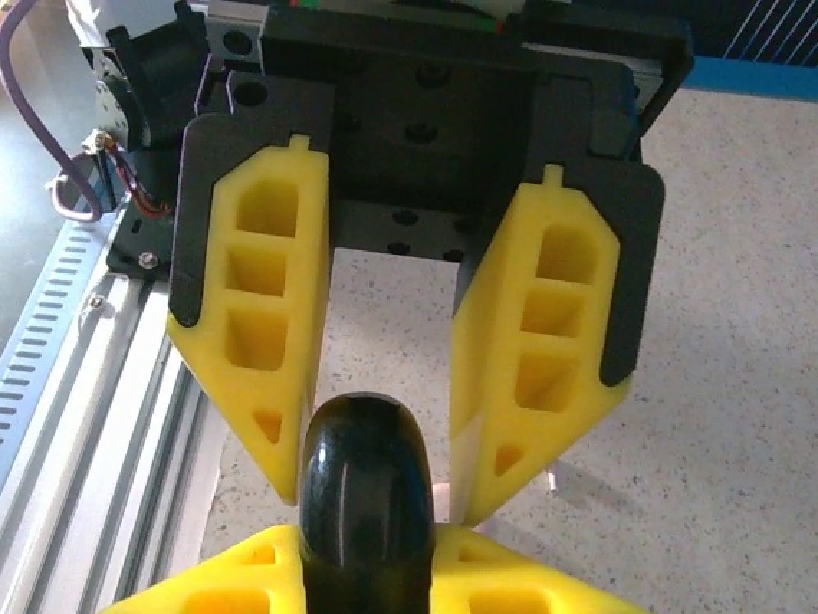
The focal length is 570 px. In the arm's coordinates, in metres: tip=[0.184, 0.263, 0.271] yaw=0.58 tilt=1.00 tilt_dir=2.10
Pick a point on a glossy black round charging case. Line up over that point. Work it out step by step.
Glossy black round charging case: pixel (365, 604)
Going straight down, the gripper lands at: (368, 560)
Gap right in the image ≈ -0.002 m
Gap up in the image ≈ -0.009 m
Image right, in the arm's axes = (cos(yaw), sin(yaw)) = (cos(0.58), sin(0.58)) = (0.836, 0.548)
Image up, in the arm's axes = (-sin(yaw), cos(yaw)) = (-0.548, 0.836)
Move = gap right · image right + gap up · image up = -0.002 · (0.836, 0.548) + (-0.009) · (-0.548, 0.836) = (0.003, -0.009) m
Goal = tip + move = (0.184, 0.263) + (0.003, -0.009) = (0.187, 0.254) m
Length of the move = √(0.003² + (-0.009)²) = 0.009 m
Already lined up (within 0.02 m)? 0.009 < 0.02, so yes
